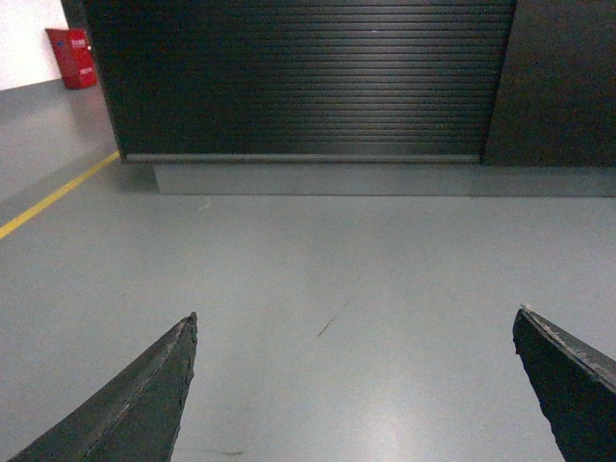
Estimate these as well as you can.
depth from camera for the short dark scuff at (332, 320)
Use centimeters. About 94.3 cm.
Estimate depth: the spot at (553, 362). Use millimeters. About 82 mm.
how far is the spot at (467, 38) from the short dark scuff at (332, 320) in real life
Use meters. About 0.954 m.
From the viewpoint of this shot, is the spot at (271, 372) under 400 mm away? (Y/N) N.
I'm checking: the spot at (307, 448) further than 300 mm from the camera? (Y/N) Y.
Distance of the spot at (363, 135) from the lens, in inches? About 54.2 in.
